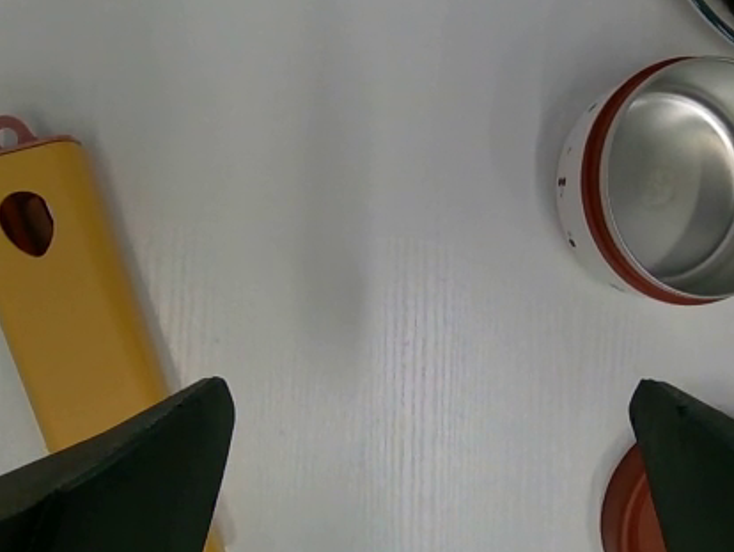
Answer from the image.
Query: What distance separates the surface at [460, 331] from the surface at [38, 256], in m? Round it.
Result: ~0.19 m
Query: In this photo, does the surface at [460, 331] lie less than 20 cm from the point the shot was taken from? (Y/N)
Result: N
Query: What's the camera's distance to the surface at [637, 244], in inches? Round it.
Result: ~14 in
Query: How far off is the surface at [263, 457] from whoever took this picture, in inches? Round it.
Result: ~13 in
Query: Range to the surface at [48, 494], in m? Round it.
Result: ~0.09 m
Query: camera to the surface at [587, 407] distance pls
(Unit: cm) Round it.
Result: ~35 cm
